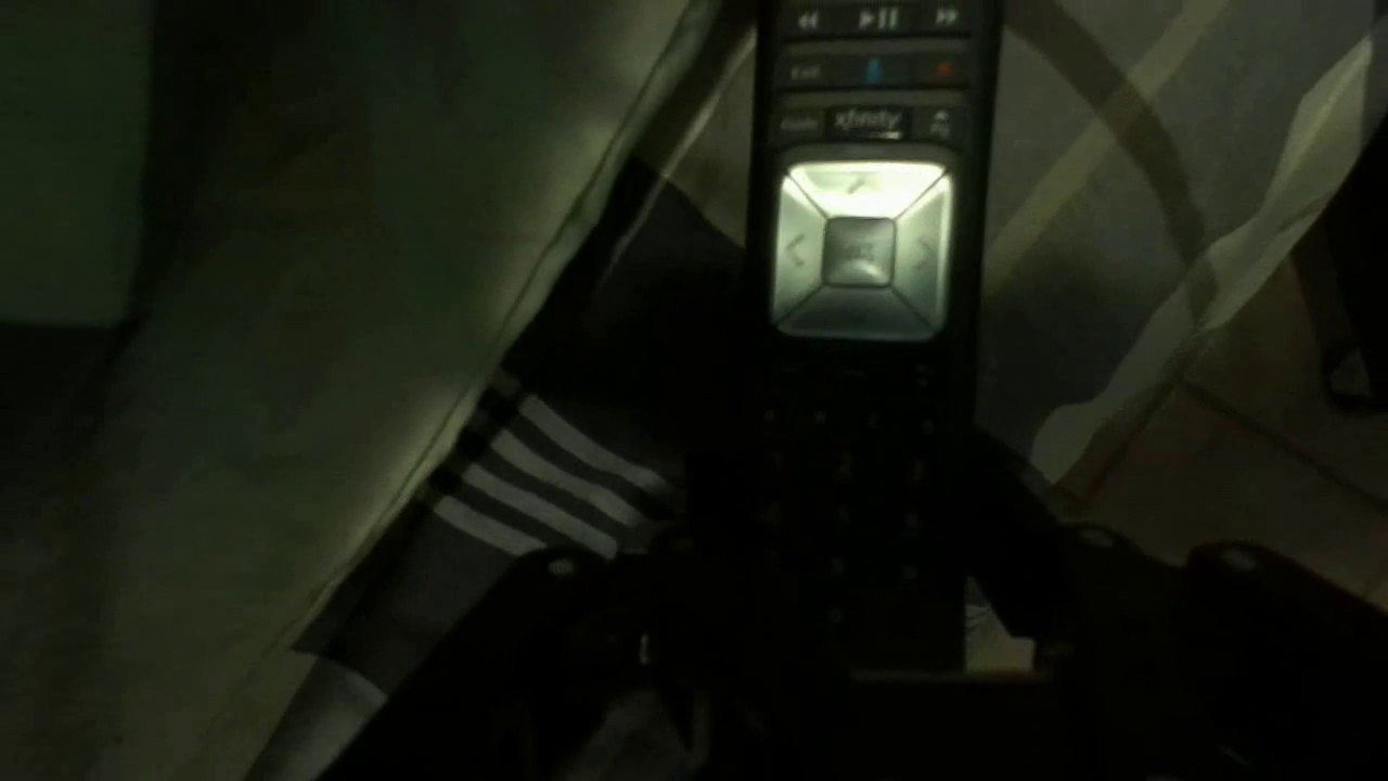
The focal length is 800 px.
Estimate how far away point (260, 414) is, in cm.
14.3
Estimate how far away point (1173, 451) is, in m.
0.845
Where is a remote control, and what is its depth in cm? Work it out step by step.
Position in the image: (862, 261)
Endpoints: (740, 325), (974, 339)
Size in the image = √((974 − 740)² + (339 − 325)²) = 234 px
Physical size ≈ 4.1 cm
Distance = focal length × physical size / size in the image = 800 × 4.1 / 234 = 14.0 cm
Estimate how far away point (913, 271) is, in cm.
13.6
